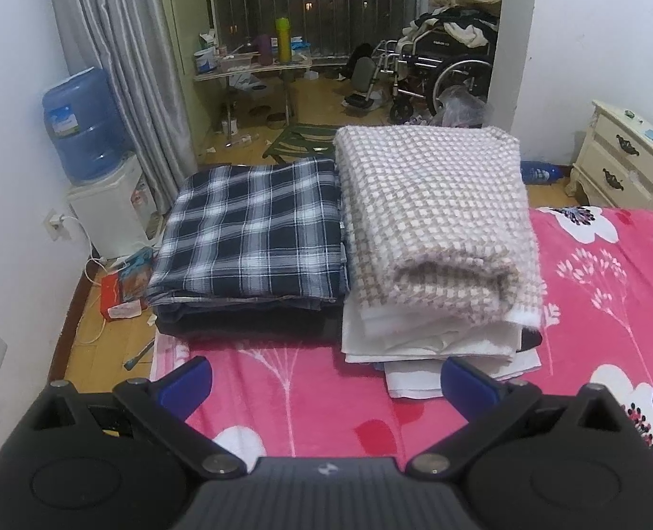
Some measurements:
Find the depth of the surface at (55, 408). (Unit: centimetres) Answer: about 7.2 cm
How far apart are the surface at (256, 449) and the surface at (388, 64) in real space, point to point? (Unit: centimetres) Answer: about 199.2 cm
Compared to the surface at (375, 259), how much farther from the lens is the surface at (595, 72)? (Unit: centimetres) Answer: about 84.7 cm
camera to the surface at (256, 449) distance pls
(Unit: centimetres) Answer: about 36.5 cm
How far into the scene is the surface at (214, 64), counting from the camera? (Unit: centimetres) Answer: about 145.5 cm
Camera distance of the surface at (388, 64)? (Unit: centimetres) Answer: about 176.6 cm
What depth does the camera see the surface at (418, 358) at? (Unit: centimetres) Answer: about 39.1 cm
